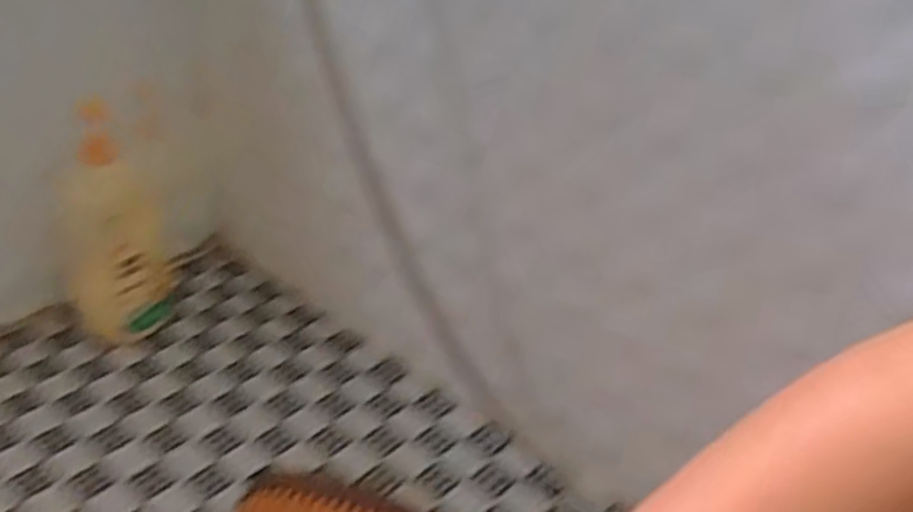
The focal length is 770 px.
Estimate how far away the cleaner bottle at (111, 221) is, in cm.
87.0
